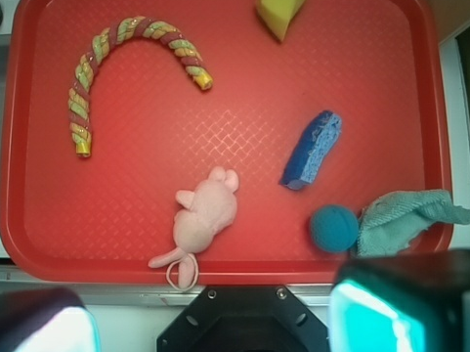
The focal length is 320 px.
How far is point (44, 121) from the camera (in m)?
0.295
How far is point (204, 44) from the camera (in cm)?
30.6
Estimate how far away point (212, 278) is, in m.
0.271
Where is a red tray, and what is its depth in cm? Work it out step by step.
Position in the image: (66, 248)
Edge pixels: (4, 123), (445, 123)
Apparent span = 445 − 4 = 441 px
True span ≈ 40.9 cm
Depth = focal length × true span / apparent span = 320 × 40.9 / 441 = 29.7 cm
